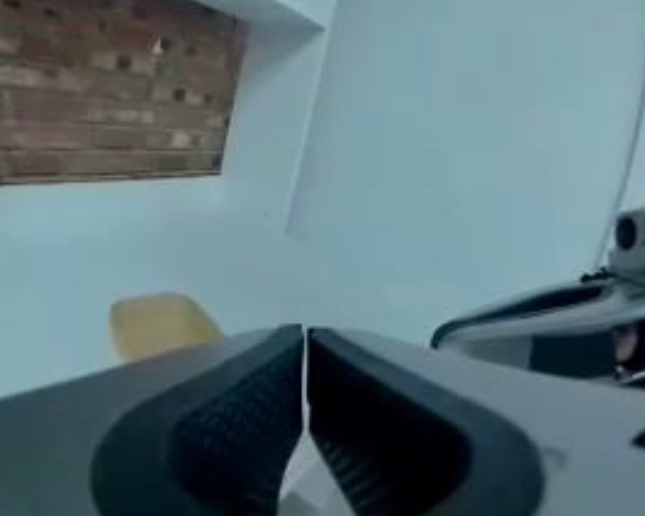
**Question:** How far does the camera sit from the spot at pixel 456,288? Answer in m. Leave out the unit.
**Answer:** 1.059

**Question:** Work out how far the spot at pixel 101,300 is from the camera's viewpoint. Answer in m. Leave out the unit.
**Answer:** 0.497

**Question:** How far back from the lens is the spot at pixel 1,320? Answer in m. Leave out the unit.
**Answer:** 0.383

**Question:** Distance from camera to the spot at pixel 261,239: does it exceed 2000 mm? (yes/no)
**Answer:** No.

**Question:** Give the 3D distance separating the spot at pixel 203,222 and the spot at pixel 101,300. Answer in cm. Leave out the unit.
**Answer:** 38.9

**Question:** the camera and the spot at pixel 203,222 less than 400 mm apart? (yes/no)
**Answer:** No.

